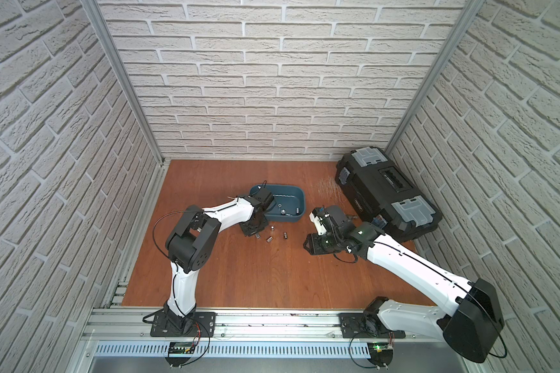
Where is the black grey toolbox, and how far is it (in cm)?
(369, 177), 94.5 cm
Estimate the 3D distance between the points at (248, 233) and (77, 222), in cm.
53.6
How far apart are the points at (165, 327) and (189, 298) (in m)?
0.221
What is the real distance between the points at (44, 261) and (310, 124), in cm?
105.2
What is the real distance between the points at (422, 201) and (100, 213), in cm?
114.5
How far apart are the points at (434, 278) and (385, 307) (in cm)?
24.0
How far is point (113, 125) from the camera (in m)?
0.872
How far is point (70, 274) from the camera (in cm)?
68.4
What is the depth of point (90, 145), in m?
0.748
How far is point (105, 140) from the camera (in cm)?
82.0
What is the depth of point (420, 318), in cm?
52.4
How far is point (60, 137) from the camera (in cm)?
63.4
